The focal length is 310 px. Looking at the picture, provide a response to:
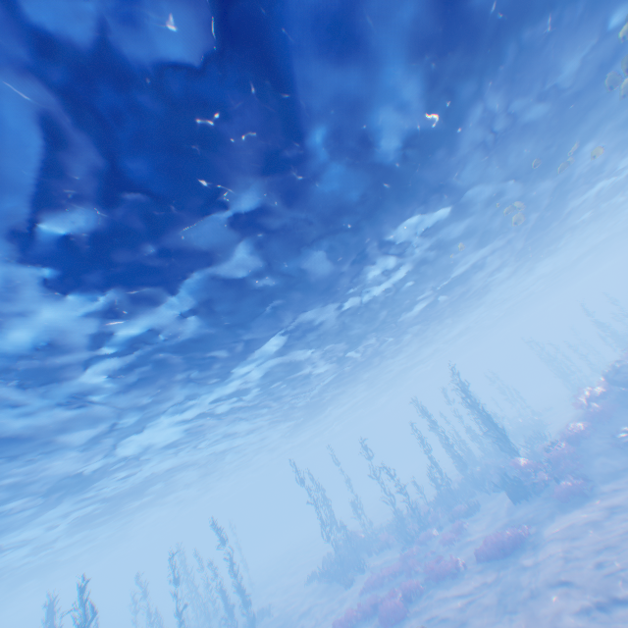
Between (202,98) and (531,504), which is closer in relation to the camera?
(202,98)

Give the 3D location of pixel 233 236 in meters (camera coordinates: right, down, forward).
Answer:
(-2.20, -2.09, 8.52)

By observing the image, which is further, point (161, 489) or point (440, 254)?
point (161, 489)

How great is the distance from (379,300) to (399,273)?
7.54 feet

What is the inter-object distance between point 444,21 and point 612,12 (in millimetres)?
6175

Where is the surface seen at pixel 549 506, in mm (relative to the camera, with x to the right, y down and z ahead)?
(11349, 9312, 15164)

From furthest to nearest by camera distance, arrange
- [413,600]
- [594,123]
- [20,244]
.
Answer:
[413,600] → [594,123] → [20,244]

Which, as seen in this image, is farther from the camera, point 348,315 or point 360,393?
point 360,393

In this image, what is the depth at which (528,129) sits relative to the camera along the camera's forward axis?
36.3 feet

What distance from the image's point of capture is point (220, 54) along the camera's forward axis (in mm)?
5137

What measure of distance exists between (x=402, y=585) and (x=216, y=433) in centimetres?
1517

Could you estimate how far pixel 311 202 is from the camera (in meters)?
8.88

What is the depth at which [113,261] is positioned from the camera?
7.34 metres

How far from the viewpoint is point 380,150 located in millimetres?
8539

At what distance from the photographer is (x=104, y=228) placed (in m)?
6.58

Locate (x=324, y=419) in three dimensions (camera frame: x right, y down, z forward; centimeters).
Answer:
(154, 1573, 4681)

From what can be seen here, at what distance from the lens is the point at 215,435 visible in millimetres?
24281

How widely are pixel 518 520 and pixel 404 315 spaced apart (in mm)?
12870

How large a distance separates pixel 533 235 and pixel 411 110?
18759 mm

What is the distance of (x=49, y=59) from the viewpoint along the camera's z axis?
428 cm

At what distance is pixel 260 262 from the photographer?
995 centimetres

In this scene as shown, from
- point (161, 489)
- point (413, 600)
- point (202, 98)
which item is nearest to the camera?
point (202, 98)

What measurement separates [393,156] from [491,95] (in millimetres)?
3186
